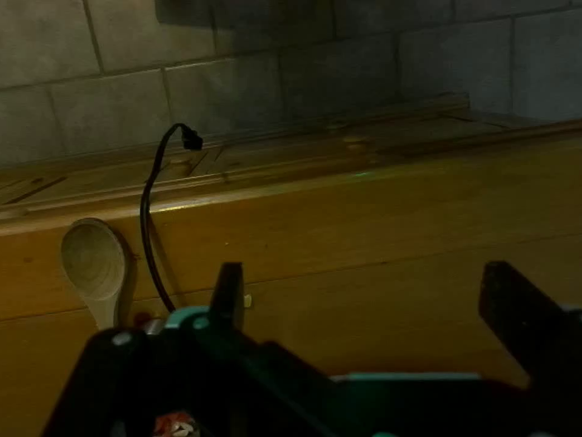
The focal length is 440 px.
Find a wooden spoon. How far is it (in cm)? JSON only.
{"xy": [93, 252], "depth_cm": 38.9}
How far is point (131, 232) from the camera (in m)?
0.391
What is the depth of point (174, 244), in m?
0.393
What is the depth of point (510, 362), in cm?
44.4
